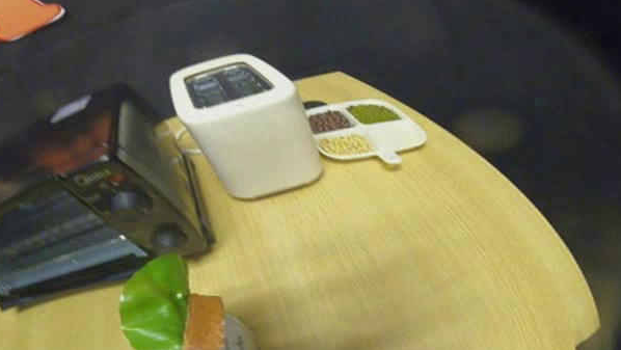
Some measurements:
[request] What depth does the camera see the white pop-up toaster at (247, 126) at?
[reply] 33.3 cm
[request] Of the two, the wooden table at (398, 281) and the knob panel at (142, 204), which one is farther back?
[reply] The wooden table
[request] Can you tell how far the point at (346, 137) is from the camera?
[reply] 47.0 cm
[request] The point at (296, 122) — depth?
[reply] 34.9 cm
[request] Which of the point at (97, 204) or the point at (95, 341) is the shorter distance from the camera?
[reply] The point at (97, 204)
